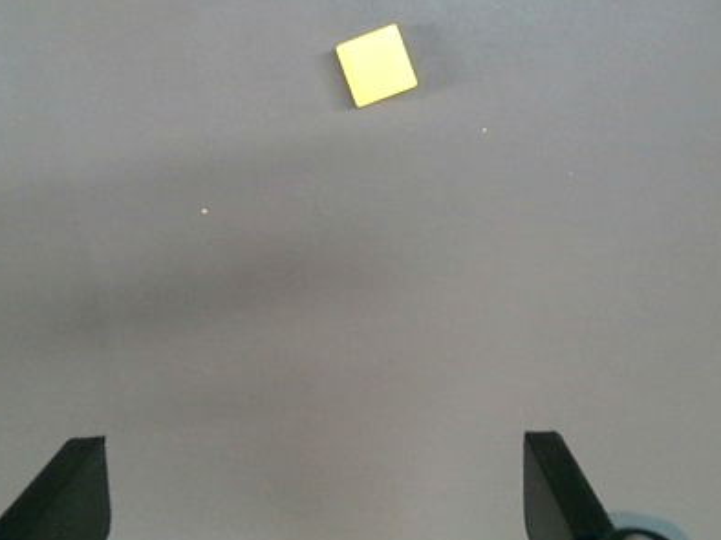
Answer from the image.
> Jaw opening for the yellow block?
(a) 2.2 cm
(b) 4.8 cm
b
